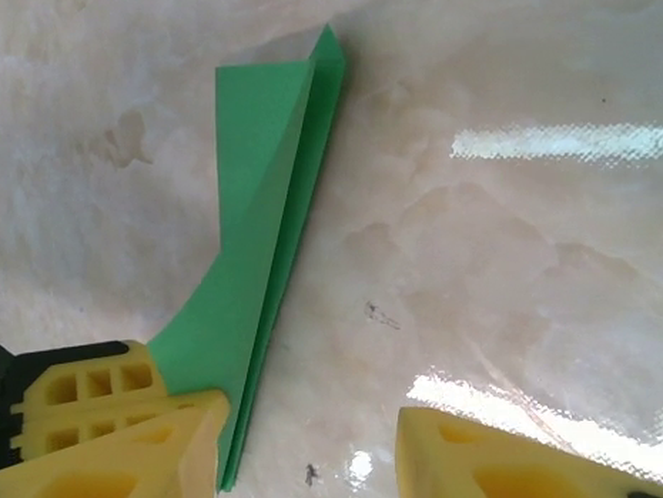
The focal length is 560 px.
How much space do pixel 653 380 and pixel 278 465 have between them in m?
0.15

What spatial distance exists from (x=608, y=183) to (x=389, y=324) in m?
0.08

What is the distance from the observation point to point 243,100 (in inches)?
7.95

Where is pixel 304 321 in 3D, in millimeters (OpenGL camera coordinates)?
(-10, -27, -208)

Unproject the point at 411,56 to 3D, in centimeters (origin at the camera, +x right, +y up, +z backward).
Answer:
(2.3, 5.5, -15.9)

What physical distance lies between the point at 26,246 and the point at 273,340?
25.2 centimetres

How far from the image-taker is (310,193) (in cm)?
19.3

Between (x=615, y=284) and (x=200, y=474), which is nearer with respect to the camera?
(x=200, y=474)

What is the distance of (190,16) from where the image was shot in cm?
22.0

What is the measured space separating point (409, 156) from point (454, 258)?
1.28 inches

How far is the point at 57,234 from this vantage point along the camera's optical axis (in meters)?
0.34

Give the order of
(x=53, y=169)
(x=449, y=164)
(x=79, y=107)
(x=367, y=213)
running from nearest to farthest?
(x=449, y=164)
(x=367, y=213)
(x=79, y=107)
(x=53, y=169)

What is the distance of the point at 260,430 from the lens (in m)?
0.24

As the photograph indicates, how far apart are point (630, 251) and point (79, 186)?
282 millimetres

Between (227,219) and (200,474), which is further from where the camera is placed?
(227,219)

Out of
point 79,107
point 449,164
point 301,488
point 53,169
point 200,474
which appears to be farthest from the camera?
point 53,169

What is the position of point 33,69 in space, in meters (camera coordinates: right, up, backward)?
(-0.181, 0.109, -0.325)

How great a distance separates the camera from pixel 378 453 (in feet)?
0.64

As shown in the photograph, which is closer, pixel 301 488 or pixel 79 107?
pixel 301 488

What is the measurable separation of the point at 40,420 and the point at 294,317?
90 mm

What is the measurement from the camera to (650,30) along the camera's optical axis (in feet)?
0.40

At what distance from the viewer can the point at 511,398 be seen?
0.16 m

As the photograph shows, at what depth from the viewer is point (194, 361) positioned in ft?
0.61
